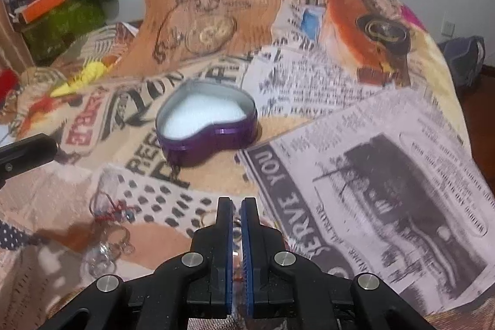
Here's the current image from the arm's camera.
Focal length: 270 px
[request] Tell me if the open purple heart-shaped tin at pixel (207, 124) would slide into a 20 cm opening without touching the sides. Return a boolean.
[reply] true
